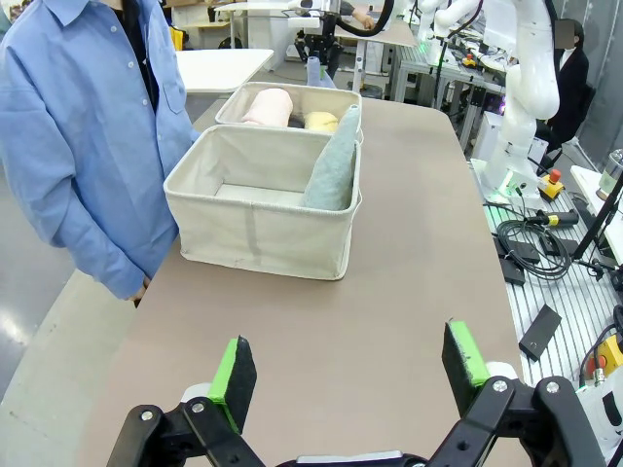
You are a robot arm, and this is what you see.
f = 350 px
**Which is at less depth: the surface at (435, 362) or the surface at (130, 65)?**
surface at (435, 362)

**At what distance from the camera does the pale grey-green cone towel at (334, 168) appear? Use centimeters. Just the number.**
54.4

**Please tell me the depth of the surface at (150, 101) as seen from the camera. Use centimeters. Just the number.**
61.2

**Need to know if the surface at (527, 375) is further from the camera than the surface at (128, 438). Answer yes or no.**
Yes

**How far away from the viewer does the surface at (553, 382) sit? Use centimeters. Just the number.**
7.9

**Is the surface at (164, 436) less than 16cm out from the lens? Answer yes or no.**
Yes

